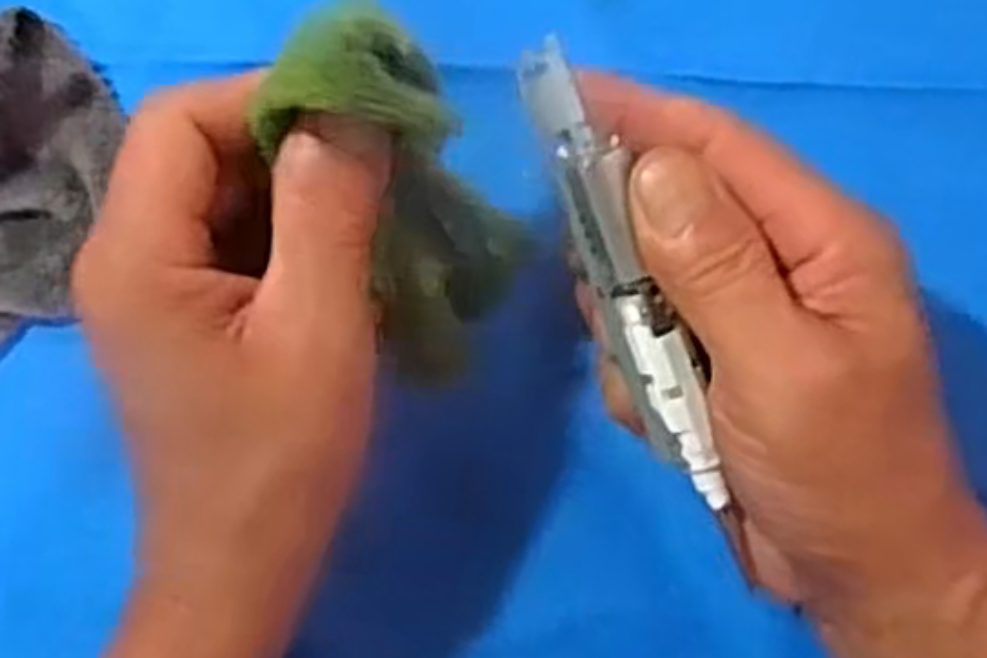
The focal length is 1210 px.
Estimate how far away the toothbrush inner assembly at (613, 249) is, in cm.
30.1
